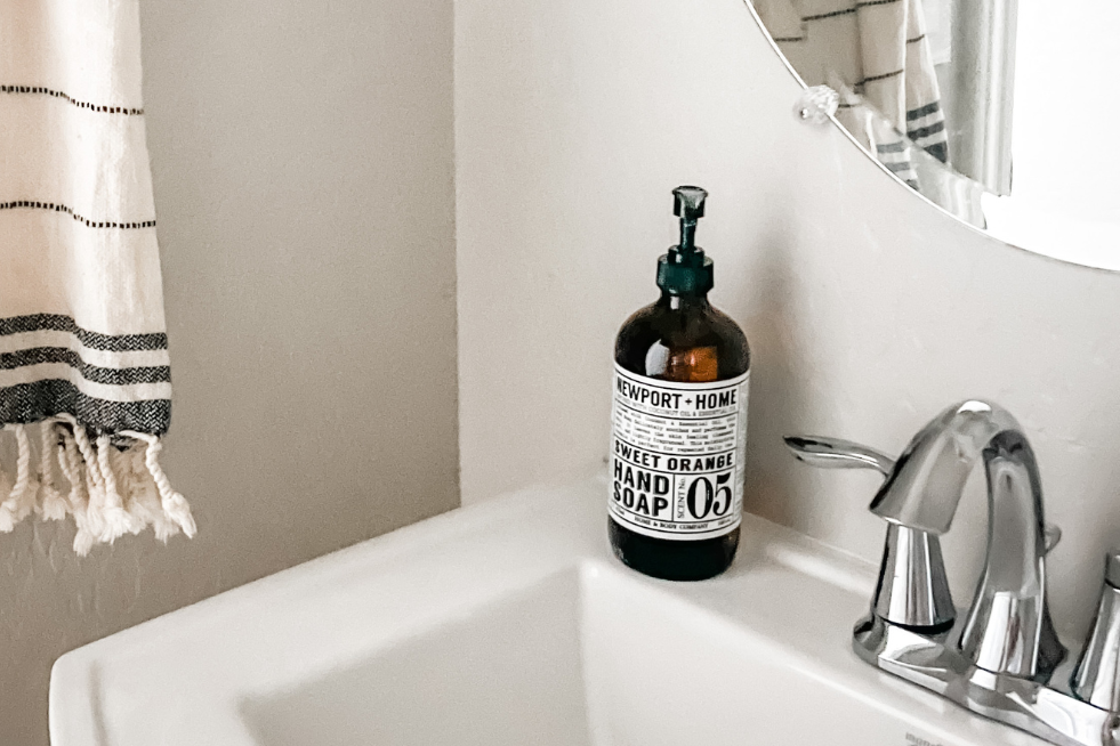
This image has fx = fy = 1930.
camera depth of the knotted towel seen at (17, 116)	96.0 cm
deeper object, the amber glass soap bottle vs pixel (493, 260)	pixel (493, 260)
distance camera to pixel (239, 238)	113.6 cm
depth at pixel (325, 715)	88.4 cm
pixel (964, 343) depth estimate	93.7 cm
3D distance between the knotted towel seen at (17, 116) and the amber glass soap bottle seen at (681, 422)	35.8 cm
